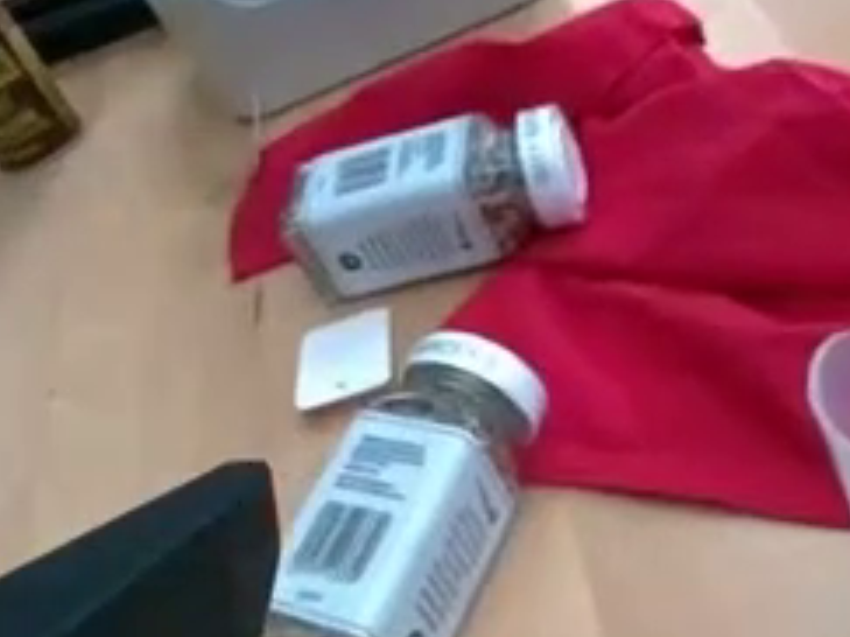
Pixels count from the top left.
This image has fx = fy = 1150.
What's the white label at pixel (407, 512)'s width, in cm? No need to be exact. 5 cm
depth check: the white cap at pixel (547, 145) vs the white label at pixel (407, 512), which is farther The white cap
